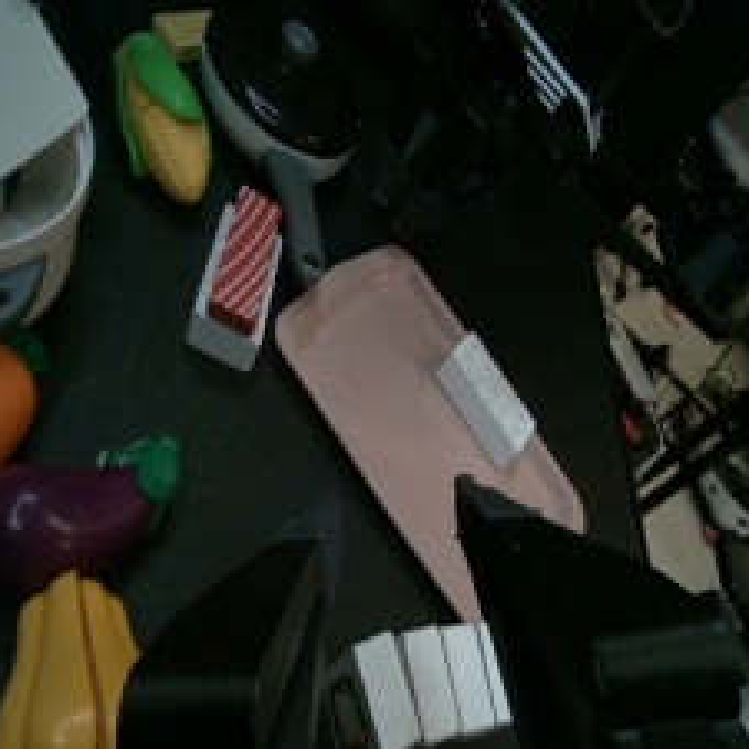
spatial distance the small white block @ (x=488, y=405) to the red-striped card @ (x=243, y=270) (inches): 6.9
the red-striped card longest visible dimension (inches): 3.1
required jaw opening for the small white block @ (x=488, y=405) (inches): 1.5
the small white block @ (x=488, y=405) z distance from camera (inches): 14.1
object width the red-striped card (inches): 1.0
